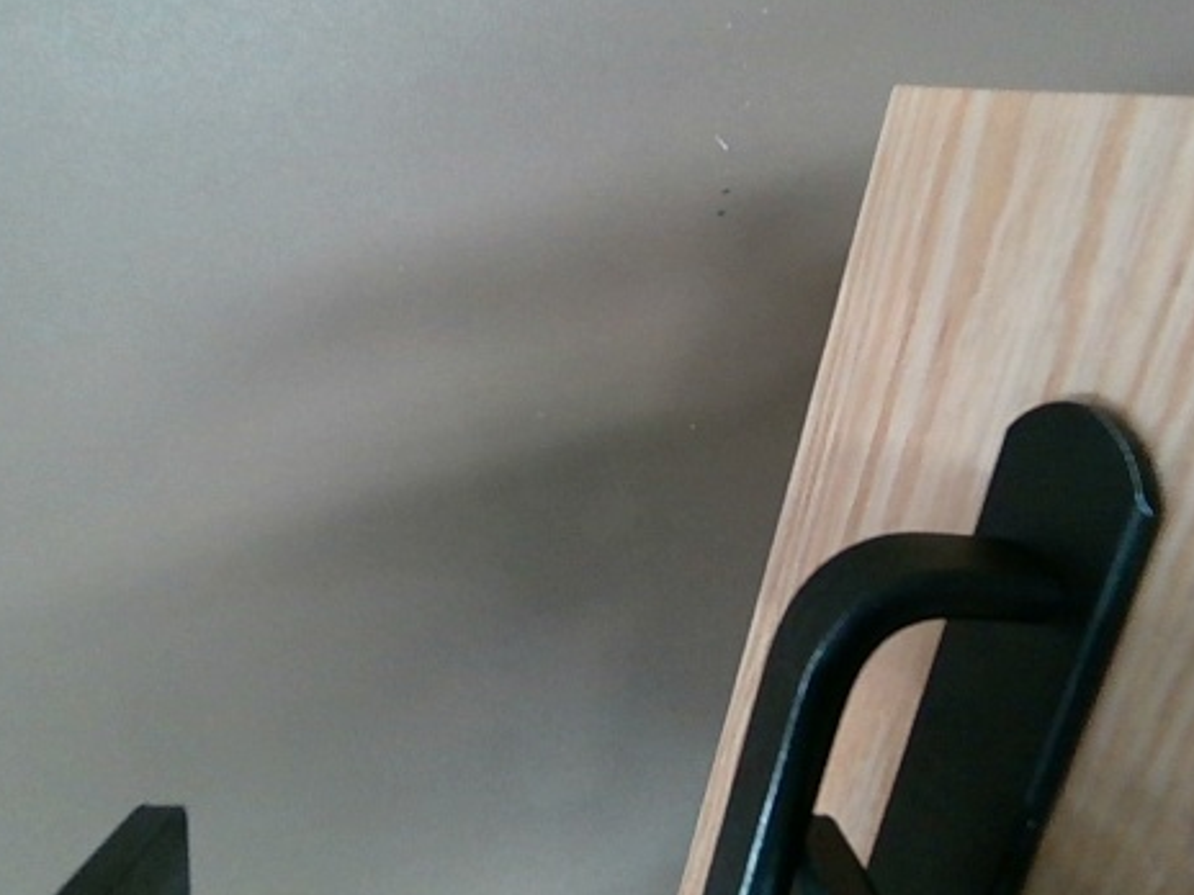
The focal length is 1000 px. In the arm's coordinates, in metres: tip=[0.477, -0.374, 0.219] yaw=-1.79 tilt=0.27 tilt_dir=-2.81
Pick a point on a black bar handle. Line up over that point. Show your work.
Black bar handle: at (809, 777)
Going straight down, the gripper lands at: (422, 375)
Gap right in the image ≈ 0.042 m
Gap up in the image ≈ 0.024 m, after correcting for the viewing angle (in raw pixels, the point is below the landing spot)
Image right, in the arm's axes = (cos(yaw), sin(yaw)) = (cos(-1.79), sin(-1.79)) = (-0.217, -0.976)
Image up, in the arm's axes = (-sin(yaw), cos(yaw)) = (0.976, -0.217)
Move = gap right × image right + gap up × image up = 0.042 × (-0.217, -0.976) + 0.024 × (0.976, -0.217) = (0.014, -0.046) m
Target = tip + move = (0.477, -0.374) + (0.014, -0.046) = (0.491, -0.420) m
Length of the move = √(0.014² + (-0.046)²) = 0.048 m
Already lined up (within 0.02 m)? 0.048 ≥ 0.02, so no
